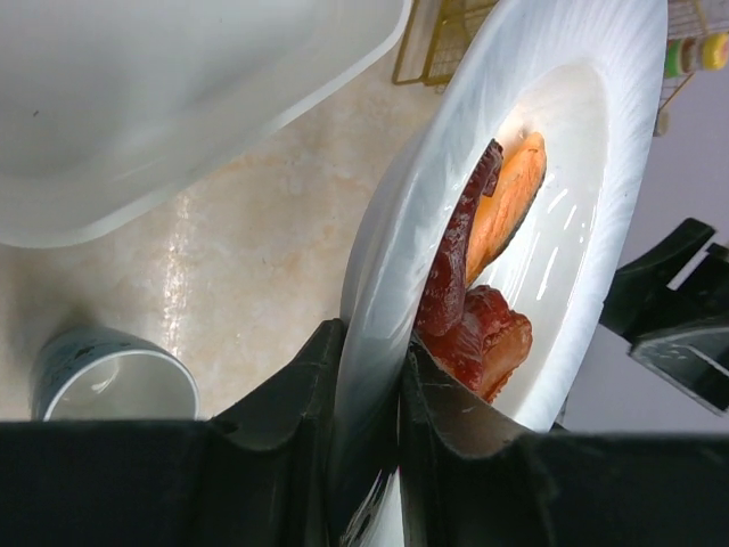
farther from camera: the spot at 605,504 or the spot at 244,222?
spot at 244,222

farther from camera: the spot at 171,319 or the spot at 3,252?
spot at 171,319

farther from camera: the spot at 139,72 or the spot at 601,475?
spot at 139,72

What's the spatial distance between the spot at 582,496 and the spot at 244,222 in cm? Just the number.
39.4

